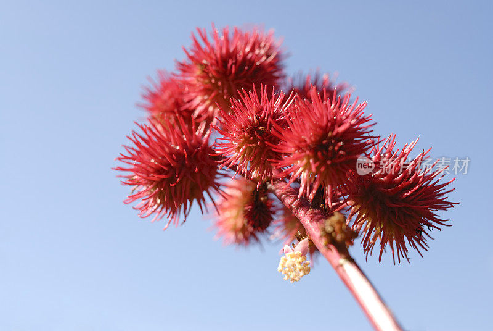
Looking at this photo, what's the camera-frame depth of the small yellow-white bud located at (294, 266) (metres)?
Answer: 0.139 metres
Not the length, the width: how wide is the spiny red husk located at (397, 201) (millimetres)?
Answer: 30 millimetres
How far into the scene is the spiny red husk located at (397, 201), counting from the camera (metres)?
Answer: 0.139 metres
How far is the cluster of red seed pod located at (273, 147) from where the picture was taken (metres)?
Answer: 0.140 metres
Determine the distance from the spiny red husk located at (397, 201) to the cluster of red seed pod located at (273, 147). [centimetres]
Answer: 3.4 centimetres
